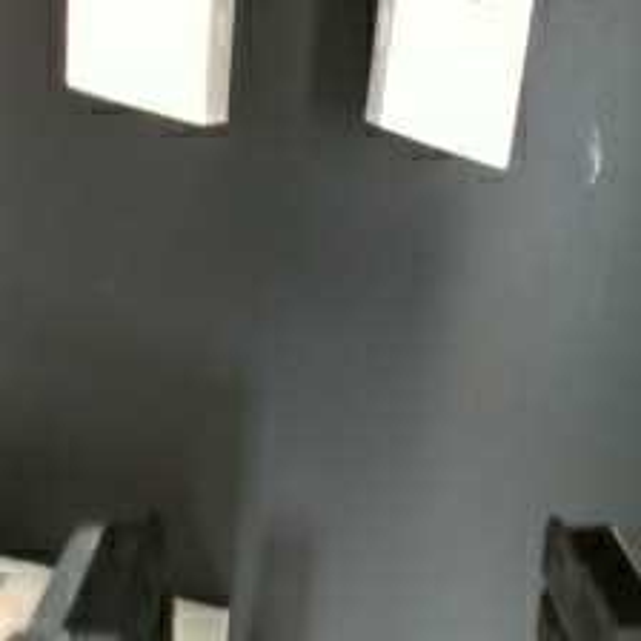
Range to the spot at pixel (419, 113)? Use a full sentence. The depth at the spot at pixel (419, 113) is 10.2 cm.
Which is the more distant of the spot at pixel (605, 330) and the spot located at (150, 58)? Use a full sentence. For the spot at pixel (605, 330) versus the spot located at (150, 58), the deeper object is the spot at pixel (605, 330).
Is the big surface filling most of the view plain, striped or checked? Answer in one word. Plain
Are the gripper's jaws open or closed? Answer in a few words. They are open
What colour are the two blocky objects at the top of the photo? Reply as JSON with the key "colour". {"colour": "white"}
